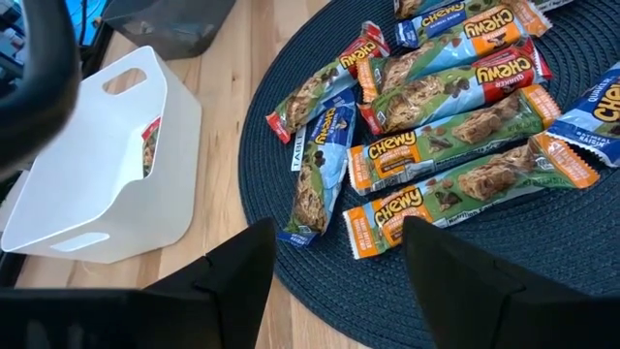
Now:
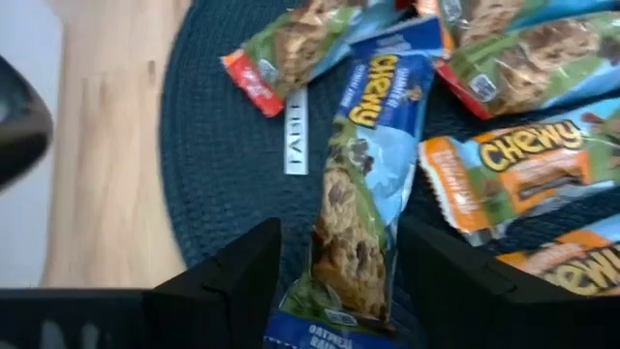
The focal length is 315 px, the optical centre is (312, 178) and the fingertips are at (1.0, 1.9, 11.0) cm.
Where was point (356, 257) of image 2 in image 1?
[308, 200]
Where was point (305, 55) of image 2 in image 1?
[300, 111]
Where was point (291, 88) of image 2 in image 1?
[294, 128]
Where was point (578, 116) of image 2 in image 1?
[422, 128]
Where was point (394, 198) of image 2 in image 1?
[335, 176]
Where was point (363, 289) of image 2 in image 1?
[310, 213]
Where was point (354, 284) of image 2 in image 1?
[306, 212]
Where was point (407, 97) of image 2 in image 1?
[338, 127]
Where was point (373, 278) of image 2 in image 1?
[314, 208]
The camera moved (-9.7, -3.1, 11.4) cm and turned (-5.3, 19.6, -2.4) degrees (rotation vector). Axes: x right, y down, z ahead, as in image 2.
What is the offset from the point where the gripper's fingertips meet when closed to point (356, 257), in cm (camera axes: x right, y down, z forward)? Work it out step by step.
Match in image 1: (308, 200)
Lens distortion: small
With the camera's turn undone = (308, 200) rotated by (5.3, -19.6, 2.4) degrees = (195, 168)
Parallax in x = 195 − 356 = -161 px
Pixels from centre = 195 − 312 = -117 px
Depth = (focal length × move right − pixels from centre × move ahead) ÷ parallax = (315 × (-9.7) − (-117) × 11.4) ÷ (-161) = (-3055.5 − (-1333.8)) ÷ (-161) = -1721.7 ÷ (-161) = 10.7 cm
Right of the camera = (x − centre x) × depth ÷ focal length = (356 − 312) × 10.7 ÷ 315 = 1.5 cm
Down from the camera = (y − centre y) × depth ÷ focal length = (257 − 178) × 10.7 ÷ 315 = 2.7 cm
From the fingertips = (right, down, depth) − fingertips = (1.5, 2.7, 10.7) − (1.0, 1.9, 11.0) = (0.5, 0.8, -0.3) cm
Between the fingers? yes
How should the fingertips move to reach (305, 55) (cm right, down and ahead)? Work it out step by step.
Match in image 1: (300, 111)
Lens distortion: small
With the camera's turn undone = (300, 111) rotated by (5.3, -19.6, 2.4) degrees = (188, 70)
Parallax in x = 188 − 305 = -117 px
Pixels from centre = 188 − 312 = -124 px
Depth = (focal length × move right − pixels from centre × move ahead) ÷ parallax = (315 × (-9.7) − (-124) × 11.4) ÷ (-117) = (-3055.5 − (-1413.6)) ÷ (-117) = -1641.9 ÷ (-117) = 14.0 cm
Right of the camera = (x − centre x) × depth ÷ focal length = (305 − 312) × 14.0 ÷ 315 = -0.3 cm
Down from the camera = (y − centre y) × depth ÷ focal length = (55 − 178) × 14.0 ÷ 315 = -5.5 cm
From the fingertips = (right, down, depth) − fingertips = (-0.3, -5.5, 14.0) − (1.0, 1.9, 11.0) = (-1.3, -7.4, 3.0) cm
Between the fingers? no
